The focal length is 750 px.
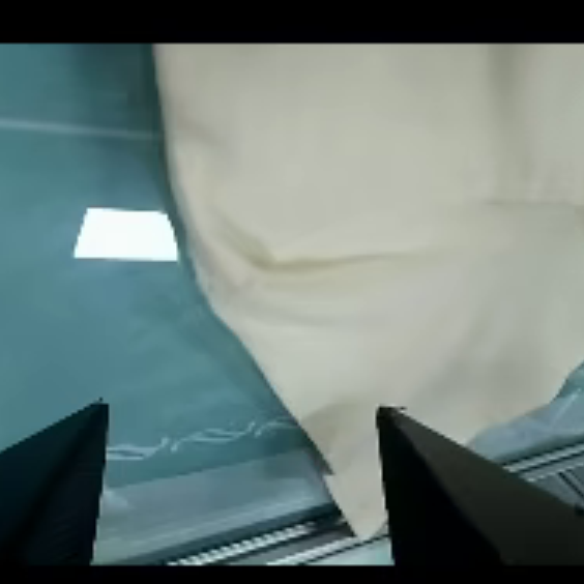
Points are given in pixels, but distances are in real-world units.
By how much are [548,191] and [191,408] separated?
15.2 cm

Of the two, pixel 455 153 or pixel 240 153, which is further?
pixel 455 153

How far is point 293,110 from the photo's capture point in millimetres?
195

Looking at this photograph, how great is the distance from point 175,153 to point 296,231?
0.164 ft

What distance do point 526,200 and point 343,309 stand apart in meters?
0.082

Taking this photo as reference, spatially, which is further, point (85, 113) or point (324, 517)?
point (324, 517)

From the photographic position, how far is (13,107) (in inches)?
6.15

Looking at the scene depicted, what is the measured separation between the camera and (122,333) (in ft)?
0.695

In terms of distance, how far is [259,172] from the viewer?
0.659ft

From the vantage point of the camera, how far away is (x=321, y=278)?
0.788 ft

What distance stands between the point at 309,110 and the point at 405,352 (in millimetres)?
132

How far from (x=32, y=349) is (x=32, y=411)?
25 millimetres

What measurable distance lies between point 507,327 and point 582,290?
44 millimetres

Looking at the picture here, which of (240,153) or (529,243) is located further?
(529,243)

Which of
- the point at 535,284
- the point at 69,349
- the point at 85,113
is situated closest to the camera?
the point at 85,113

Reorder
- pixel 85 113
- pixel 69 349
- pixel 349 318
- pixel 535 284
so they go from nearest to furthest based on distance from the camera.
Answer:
pixel 85 113
pixel 69 349
pixel 349 318
pixel 535 284

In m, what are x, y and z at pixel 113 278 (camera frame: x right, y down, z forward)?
(-0.048, -0.004, 0.198)

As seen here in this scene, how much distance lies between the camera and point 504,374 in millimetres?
365

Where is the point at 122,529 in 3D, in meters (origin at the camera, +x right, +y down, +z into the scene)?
(-0.064, 0.090, 0.276)

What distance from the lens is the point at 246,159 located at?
0.196 m

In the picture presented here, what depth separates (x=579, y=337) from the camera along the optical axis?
0.382 metres

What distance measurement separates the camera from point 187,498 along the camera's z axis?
286 mm

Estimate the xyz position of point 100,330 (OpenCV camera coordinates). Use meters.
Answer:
(-0.054, 0.011, 0.207)
